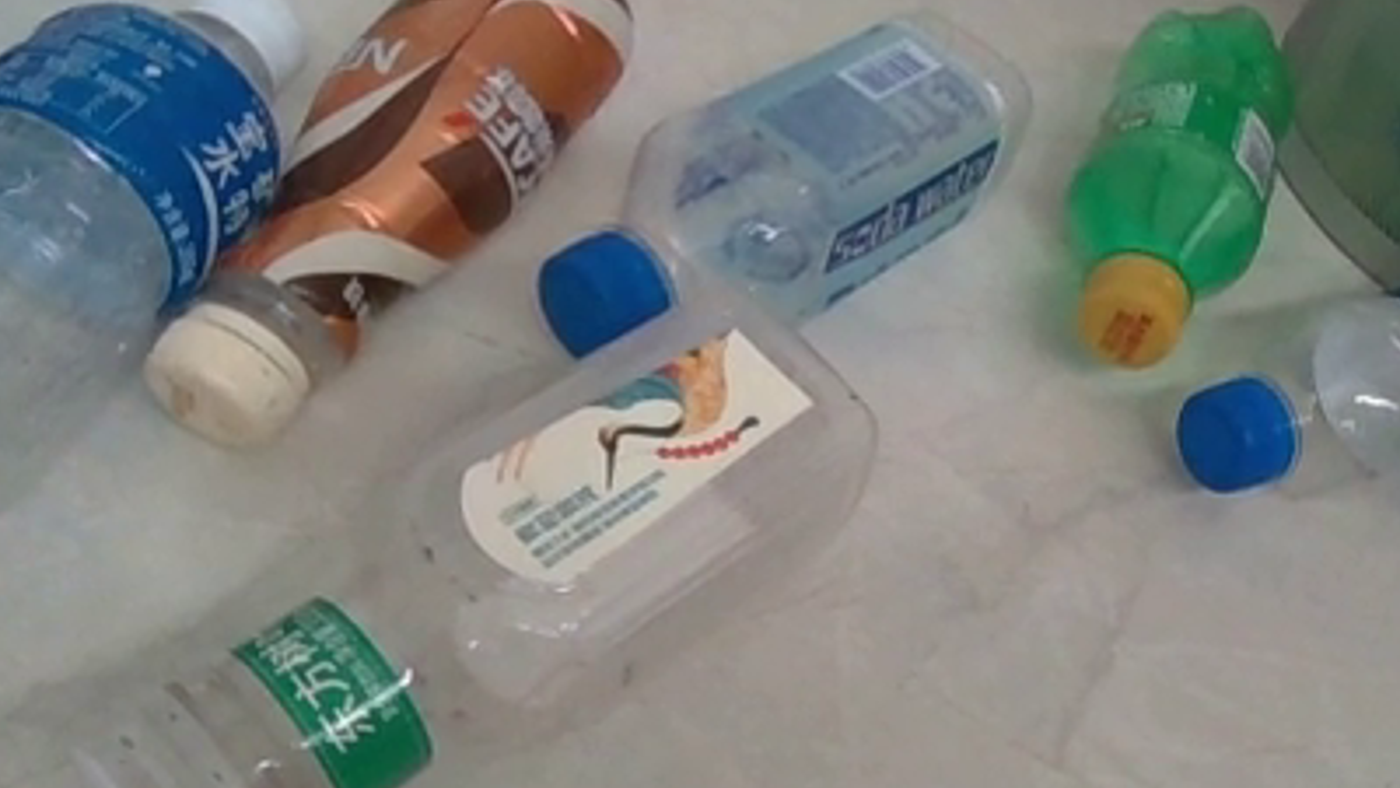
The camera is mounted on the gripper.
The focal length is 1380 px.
(1) With only a small cloth at hand, which would be harder to cover completely, the white cap near <222, 372> or the green bottle near <1177, 173>?
Solution: The green bottle.
(2) Calling sorted(objects, key=lambda o: o.y) on pixel coordinates with y pointing down, which is last, the green bottle near <1177, 173> or the white cap near <222, 372>?
Solution: The white cap.
(3) A pointer held at the green bottle near <1177, 173> should indicate the white cap near <222, 372>. Which way in the image does it aim horizontally, right or left?
Solution: Left.
(4) Which direction should the green bottle near <1177, 173> be nudged, left or right, to bring it sideways toward the white cap near <222, 372> in the picture?
Solution: Left.
(5) If each had a box made to fit it snugly and you swapped their boxes, which would not fit in its new box, the green bottle near <1177, 173> or the white cap near <222, 372>?
Solution: The green bottle.
